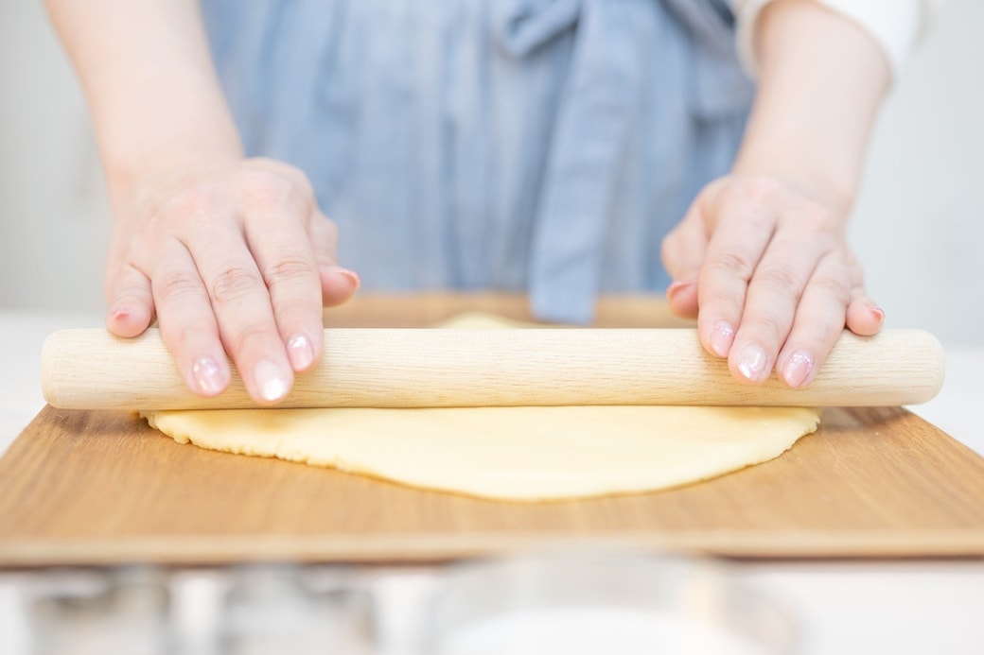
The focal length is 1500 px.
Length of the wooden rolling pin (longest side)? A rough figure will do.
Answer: 33cm
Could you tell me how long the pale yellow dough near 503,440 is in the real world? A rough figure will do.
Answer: 23cm
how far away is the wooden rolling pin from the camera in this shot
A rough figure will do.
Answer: 56cm
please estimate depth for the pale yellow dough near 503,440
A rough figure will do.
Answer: 52cm
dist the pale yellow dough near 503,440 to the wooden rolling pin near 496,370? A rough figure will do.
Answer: 4cm
